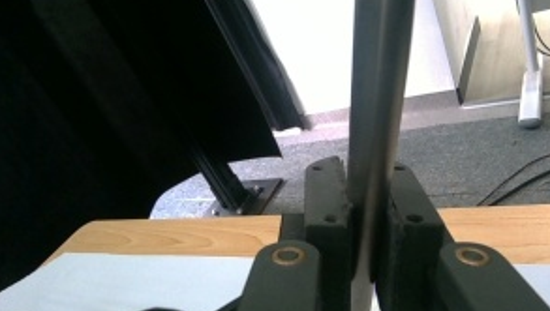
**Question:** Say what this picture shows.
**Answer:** The picture shows a robot gripper closed around a shiny metal rod at the edge of a table in an indoor room.

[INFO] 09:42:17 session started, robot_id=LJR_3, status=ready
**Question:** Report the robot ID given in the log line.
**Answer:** The robot ID is LJR_3.

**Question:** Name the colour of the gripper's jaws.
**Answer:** The gripper's jaws are black.

**Question:** Is it the surface at 49,162 or the surface at 453,300 that's farther from the camera?
**Answer:** surface at 49,162

**Question:** Does the surface at 258,128 or the surface at 336,218 sit farther from the camera?
**Answer:** surface at 258,128

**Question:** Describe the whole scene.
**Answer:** A dark gripper holds an upright metallic rod above the edge of a wooden surface partly covered by a pale sheet. Behind it are a grey carpet, a large black panel or cloth on the left, and a pale wall. Some dark cables lie on the floor to the right.

**Question:** the depth at the spot located at 380,85? (in metres)
**Answer:** 0.07

**Question:** How far into the scene is the surface at 421,87, counting from the camera? (in metres)
**Answer:** 1.64

